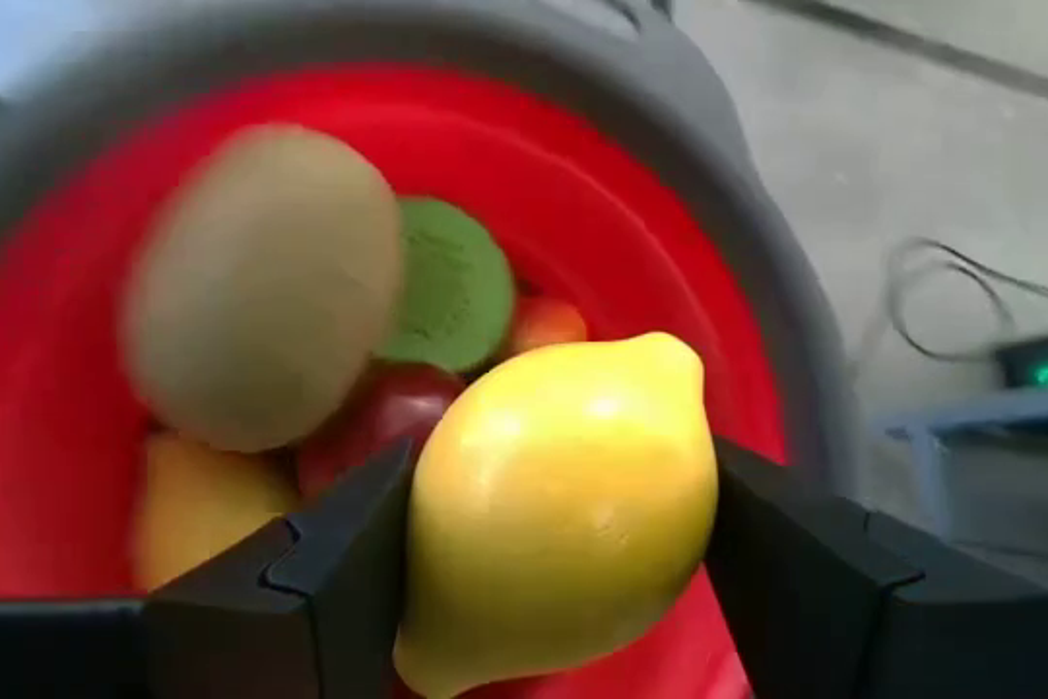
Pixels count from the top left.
For the log: distance between the bowl near (4, 447) and the yellow lemon near (557, 507)? Use millimeters.
109 mm
Looking at the brown kiwi, how wide is it? Use millimeters.
54 mm
Find the distance between the bowl and the camera. Use millimeters.
119 mm
